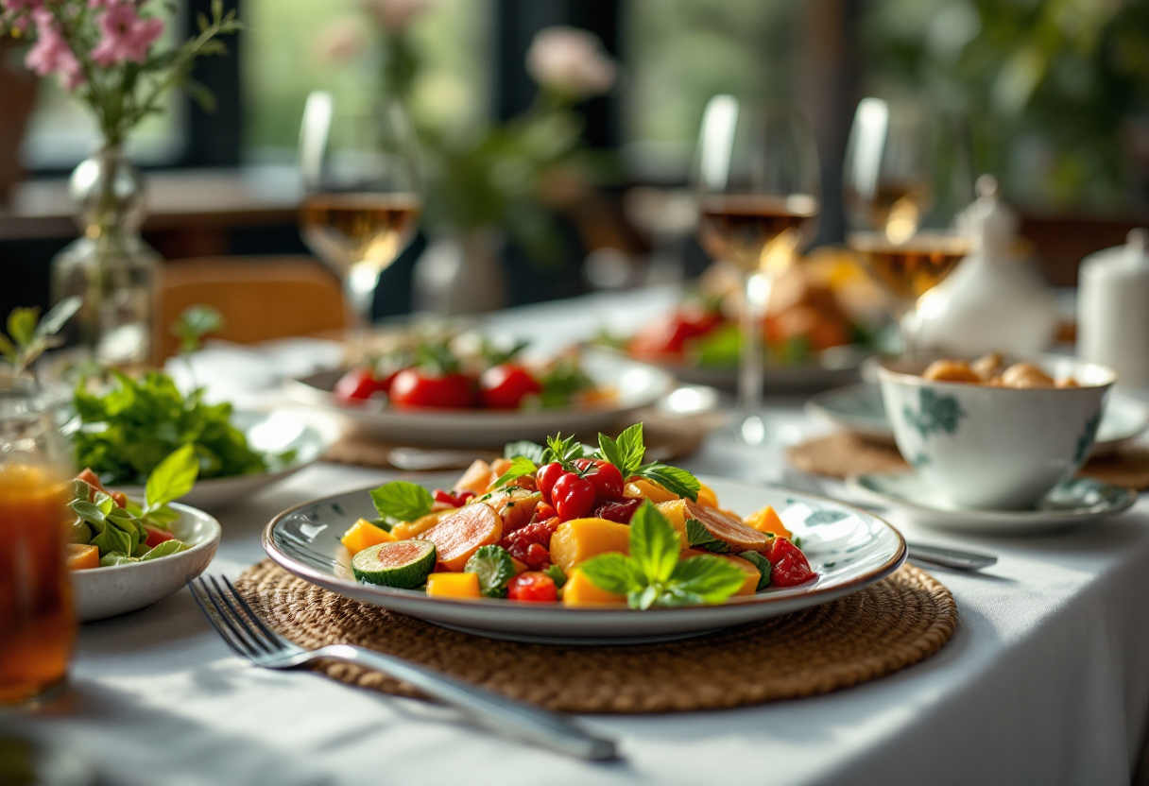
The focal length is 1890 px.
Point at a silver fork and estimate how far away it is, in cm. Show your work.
Location: (391, 665)
Edges: (187, 586), (615, 755)
Apparent size = √((615 − 187)² + (755 − 586)²) = 460 px
Real size ≈ 17.5 cm
Distance = focal length × real size ÷ apparent size = 1890 × 17.5 ÷ 460 = 71.9 cm
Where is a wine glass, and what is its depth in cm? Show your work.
Location: (756, 216)
Edges: (753, 440), (756, 102)
Apparent size = √((756 − 753)² + (440 − 102)²) = 338 px
Real size ≈ 22.2 cm
Distance = focal length × real size ÷ apparent size = 1890 × 22.2 ÷ 338 = 124.1 cm
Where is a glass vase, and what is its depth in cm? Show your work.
Location: (110, 264)
Edges: (102, 148), (113, 367)
Apparent size = √((113 − 102)² + (367 − 148)²) = 219 px
Real size ≈ 14.1 cm
Distance = focal length × real size ÷ apparent size = 1890 × 14.1 ÷ 219 = 121.7 cm
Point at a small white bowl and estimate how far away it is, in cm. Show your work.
Location: (995, 431)
Edges: (894, 435), (1096, 429)
Apparent size = √((1096 − 894)² + (435 − 429)²) = 202 px
Real size ≈ 10.5 cm
Distance = focal length × real size ÷ apparent size = 1890 × 10.5 ÷ 202 = 98.2 cm
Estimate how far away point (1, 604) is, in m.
0.699
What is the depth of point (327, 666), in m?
0.764
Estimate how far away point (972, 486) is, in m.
0.996
